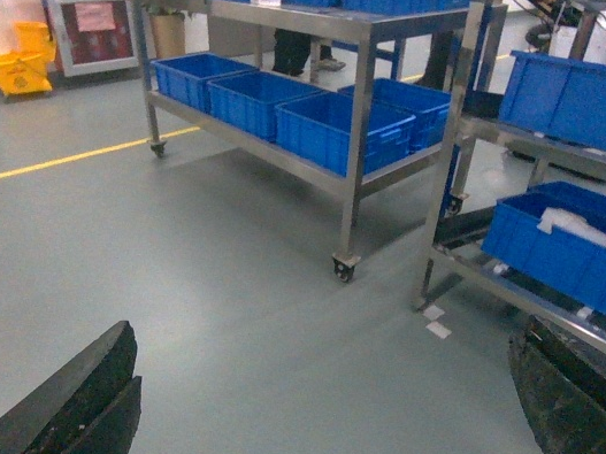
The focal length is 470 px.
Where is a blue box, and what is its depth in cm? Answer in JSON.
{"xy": [589, 104], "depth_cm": 104.2}
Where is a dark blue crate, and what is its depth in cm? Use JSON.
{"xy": [246, 100], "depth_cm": 185.0}
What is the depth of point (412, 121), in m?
1.657
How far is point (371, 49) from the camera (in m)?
1.289
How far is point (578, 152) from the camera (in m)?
1.037
